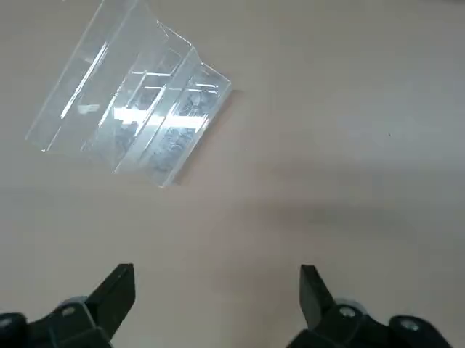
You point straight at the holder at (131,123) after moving 17 centimetres to the left and 10 centimetres up.
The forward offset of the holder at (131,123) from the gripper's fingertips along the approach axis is 32 centimetres.
